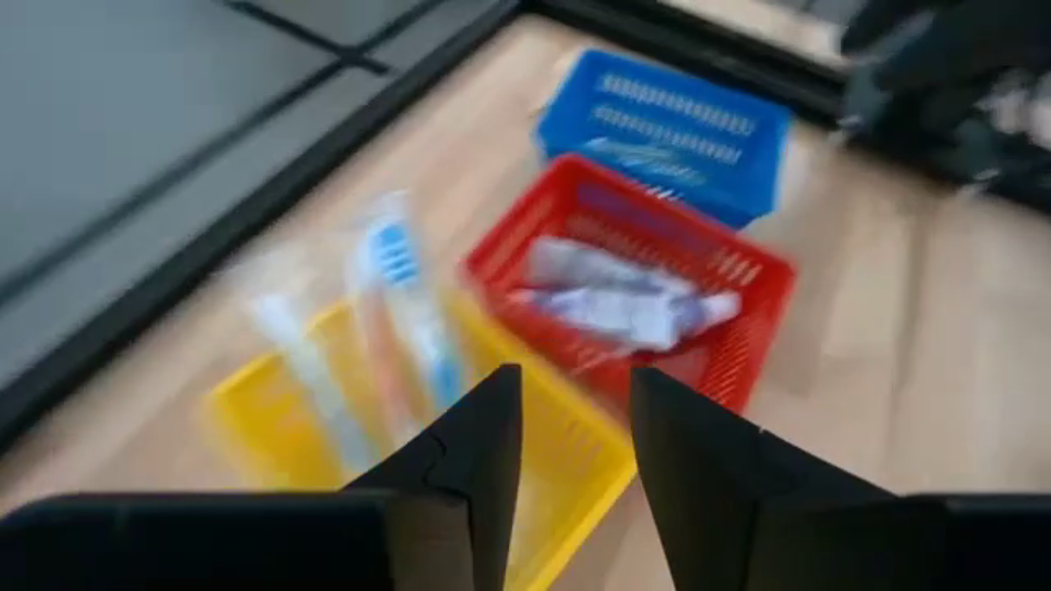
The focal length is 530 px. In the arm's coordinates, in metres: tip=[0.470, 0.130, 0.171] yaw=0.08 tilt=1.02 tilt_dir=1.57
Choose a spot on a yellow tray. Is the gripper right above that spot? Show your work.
Yellow tray: at (567, 478)
Going straight down, the gripper lands at: (508, 571)
Gap right in the picture ≈ 0.025 m
Gap up in the picture ≈ 0.036 m
Picture right, in the arm's axes = (cos(yaw), sin(yaw)) = (cos(0.08), sin(0.08)) = (0.997, 0.080)
Picture up, in the arm's axes = (-sin(yaw), cos(yaw)) = (-0.080, 0.997)
Move = gap right × picture right + gap up × picture up = 0.025 × (0.997, 0.080) + 0.036 × (-0.080, 0.997) = (0.022, 0.038) m
New position = tip + move = (0.470, 0.130) + (0.022, 0.038) = (0.492, 0.168) m
Length of the move = √(0.022² + 0.038²) = 0.044 m
Lined up (within 0.02 m)? 0.044 ≥ 0.02, so no
